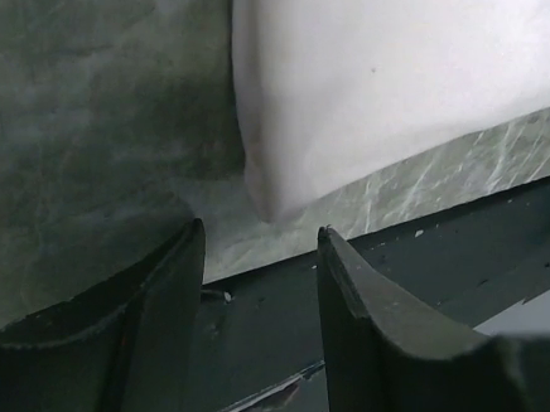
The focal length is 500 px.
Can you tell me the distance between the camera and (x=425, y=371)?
45 millimetres

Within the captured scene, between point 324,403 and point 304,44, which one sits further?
point 324,403

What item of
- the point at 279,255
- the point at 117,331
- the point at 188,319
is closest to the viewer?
the point at 117,331

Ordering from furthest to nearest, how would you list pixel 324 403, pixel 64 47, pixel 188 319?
1. pixel 324 403
2. pixel 188 319
3. pixel 64 47

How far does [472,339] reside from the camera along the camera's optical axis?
7.0 centimetres

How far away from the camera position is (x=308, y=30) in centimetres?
11.9

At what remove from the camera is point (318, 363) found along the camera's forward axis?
238mm

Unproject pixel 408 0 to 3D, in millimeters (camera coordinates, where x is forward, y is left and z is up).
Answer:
(132, -37, 57)

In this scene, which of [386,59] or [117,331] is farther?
[386,59]

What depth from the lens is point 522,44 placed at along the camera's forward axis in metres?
0.17

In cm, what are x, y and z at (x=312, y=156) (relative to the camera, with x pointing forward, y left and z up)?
(14.4, -1.1, 1.4)

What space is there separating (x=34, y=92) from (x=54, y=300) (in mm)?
61

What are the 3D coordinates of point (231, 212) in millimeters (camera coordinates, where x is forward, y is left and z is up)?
(157, 14, -2)

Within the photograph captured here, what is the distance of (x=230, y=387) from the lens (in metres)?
0.20

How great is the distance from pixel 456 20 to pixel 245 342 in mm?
138

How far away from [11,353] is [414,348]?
4.5cm

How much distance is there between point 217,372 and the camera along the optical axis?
195 mm

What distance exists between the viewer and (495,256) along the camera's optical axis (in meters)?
0.31

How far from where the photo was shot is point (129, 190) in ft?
0.43

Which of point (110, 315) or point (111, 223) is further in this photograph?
point (111, 223)

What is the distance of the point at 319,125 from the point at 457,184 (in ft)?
0.40
